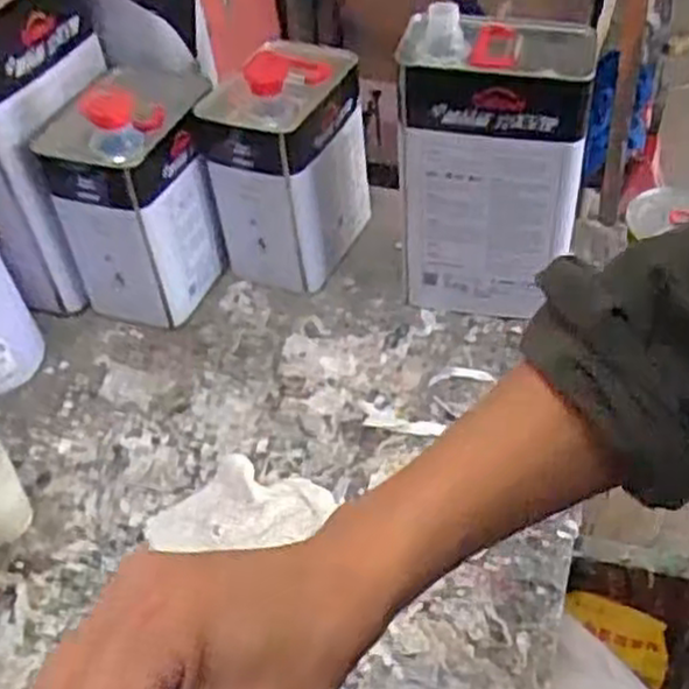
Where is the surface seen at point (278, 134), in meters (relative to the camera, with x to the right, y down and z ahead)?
(-0.058, -0.190, 0.823)

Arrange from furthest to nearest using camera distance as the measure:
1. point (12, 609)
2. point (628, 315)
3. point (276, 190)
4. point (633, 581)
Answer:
point (276, 190)
point (633, 581)
point (12, 609)
point (628, 315)

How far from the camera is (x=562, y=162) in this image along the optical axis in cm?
77.0

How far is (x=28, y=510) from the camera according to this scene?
2.415 ft

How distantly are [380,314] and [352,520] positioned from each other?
0.587 meters

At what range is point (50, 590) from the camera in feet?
2.243

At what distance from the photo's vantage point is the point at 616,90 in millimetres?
1190

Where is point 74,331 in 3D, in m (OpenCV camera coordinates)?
(-0.262, -0.010, 0.897)

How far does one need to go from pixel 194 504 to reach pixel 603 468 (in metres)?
0.444

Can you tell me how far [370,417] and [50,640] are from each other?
0.309 metres

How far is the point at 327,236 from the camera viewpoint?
36.26 inches

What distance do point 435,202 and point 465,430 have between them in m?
0.510

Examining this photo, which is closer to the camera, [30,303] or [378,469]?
[378,469]

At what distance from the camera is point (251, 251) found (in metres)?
0.927

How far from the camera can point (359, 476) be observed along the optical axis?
73.1cm

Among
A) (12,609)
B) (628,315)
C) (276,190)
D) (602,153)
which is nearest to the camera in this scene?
(628,315)

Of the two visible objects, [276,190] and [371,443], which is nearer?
[371,443]

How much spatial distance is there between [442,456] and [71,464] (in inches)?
20.67

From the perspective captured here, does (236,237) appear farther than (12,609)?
Yes

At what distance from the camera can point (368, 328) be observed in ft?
2.901

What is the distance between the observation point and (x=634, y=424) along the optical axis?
12.92 inches

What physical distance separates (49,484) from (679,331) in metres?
0.601

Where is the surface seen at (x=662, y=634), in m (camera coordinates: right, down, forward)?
(0.287, 0.263, 0.736)
